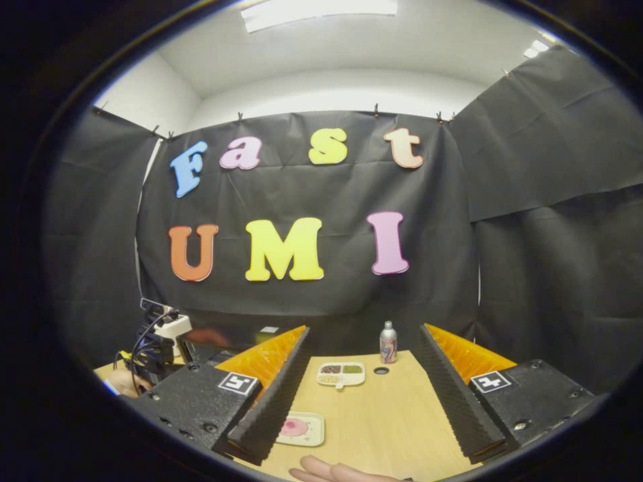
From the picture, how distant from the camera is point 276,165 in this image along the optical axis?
1.027 meters

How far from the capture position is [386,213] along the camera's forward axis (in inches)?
36.77

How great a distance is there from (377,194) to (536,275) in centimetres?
80.4

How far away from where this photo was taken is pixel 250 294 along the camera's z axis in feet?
3.038

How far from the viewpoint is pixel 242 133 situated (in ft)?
3.472

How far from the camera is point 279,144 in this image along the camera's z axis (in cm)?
104.9

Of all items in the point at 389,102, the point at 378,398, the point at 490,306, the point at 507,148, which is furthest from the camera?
the point at 389,102

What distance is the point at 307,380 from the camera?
1.933 feet

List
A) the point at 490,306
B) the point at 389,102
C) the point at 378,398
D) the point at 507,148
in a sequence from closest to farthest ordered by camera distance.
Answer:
1. the point at 378,398
2. the point at 507,148
3. the point at 490,306
4. the point at 389,102

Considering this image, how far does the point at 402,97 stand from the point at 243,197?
131.6cm

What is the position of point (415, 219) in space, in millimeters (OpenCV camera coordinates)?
(426, -116, 913)

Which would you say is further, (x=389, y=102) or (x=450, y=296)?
(x=389, y=102)

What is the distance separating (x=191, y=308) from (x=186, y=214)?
1.721 ft

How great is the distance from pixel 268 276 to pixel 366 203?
576 mm

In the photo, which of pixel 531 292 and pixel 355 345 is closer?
pixel 531 292

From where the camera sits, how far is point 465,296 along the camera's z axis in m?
0.817

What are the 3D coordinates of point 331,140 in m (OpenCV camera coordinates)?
(0.033, -0.602, 1.035)

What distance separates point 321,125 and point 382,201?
0.617 meters

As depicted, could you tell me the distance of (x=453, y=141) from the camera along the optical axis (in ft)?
3.156

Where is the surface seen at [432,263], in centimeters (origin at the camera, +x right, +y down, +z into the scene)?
(49.9, 11.6, 88.2)

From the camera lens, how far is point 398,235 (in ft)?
2.997

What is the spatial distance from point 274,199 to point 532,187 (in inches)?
43.91
